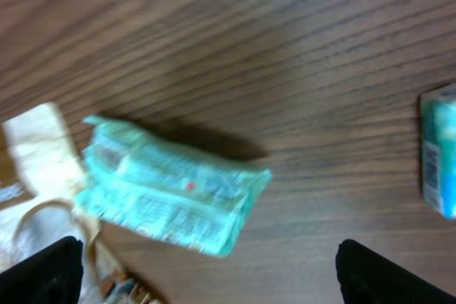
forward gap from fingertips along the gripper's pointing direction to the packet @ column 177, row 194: 0.084 m.
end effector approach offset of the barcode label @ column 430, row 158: 0.076 m.
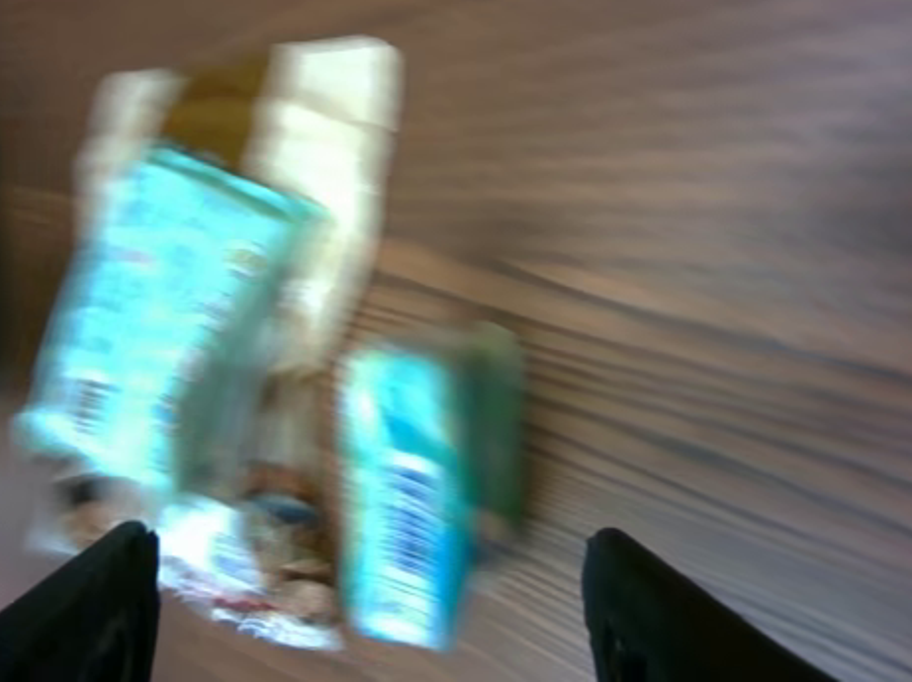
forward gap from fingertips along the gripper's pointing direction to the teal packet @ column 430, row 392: 0.056 m.
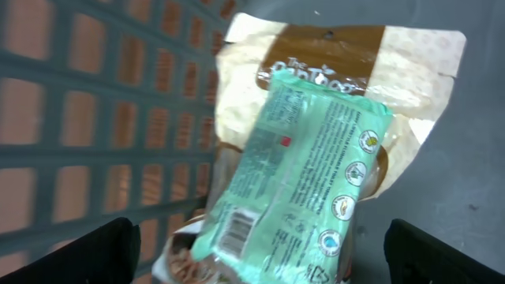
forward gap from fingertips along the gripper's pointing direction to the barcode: 0.042 m.
